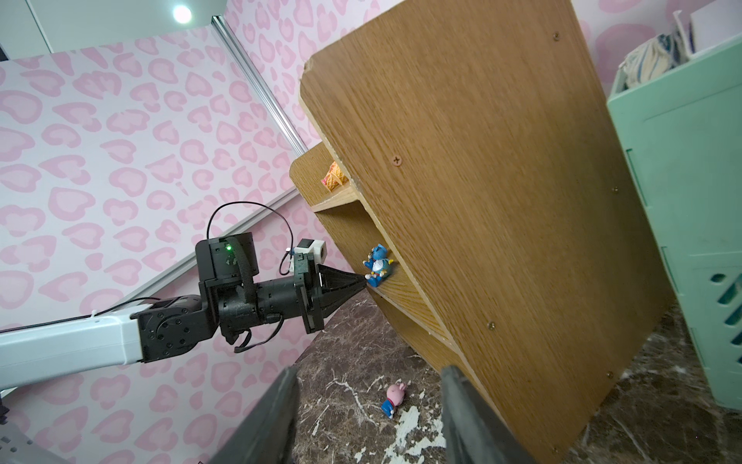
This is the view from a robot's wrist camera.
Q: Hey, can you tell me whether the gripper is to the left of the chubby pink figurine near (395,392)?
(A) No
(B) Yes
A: B
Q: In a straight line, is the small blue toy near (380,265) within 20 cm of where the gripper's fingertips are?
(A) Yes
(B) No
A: B
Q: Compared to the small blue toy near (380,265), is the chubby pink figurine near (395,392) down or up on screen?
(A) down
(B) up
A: A
